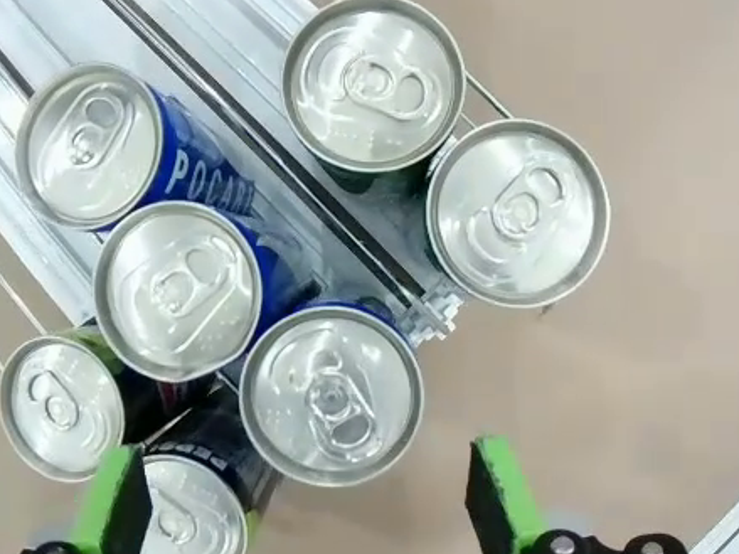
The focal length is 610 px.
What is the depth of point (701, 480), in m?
0.288
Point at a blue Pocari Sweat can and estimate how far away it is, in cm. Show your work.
Location: (192, 280)
Edges: (130, 215), (248, 344)
Apparent span = √((248 − 130)² + (344 − 215)²) = 175 px
Real span ≈ 5.1 cm
Depth = focal length × real span / apparent span = 610 × 5.1 / 175 = 17.8 cm
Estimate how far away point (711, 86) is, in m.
0.281
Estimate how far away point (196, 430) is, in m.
0.210
